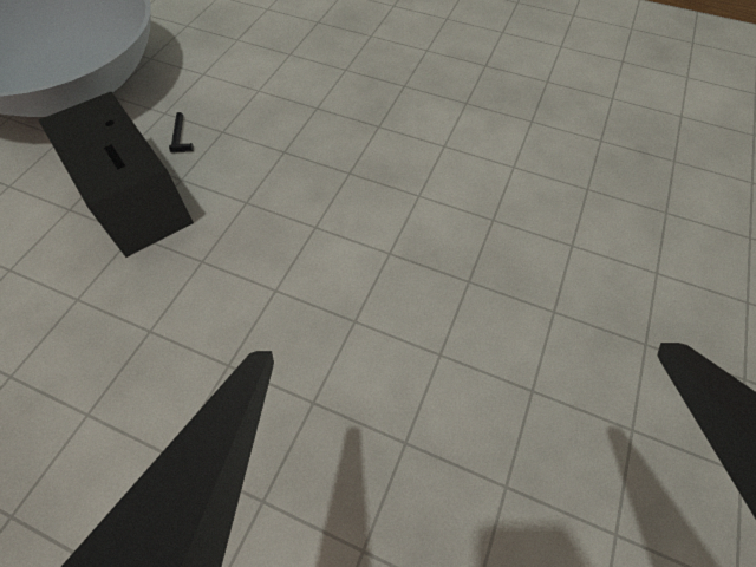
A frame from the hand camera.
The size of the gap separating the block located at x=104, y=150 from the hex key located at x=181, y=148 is 12 mm.
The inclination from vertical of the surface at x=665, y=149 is 90 deg.
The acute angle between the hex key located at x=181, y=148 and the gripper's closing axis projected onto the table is 84 deg.
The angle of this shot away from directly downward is 32 deg.
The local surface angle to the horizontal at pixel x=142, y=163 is 0 deg.
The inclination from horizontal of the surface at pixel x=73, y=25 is 41 deg.
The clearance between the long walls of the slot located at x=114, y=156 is 4 mm.
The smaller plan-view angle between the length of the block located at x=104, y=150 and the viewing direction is 37 deg.
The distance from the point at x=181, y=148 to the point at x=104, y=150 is 57 mm.
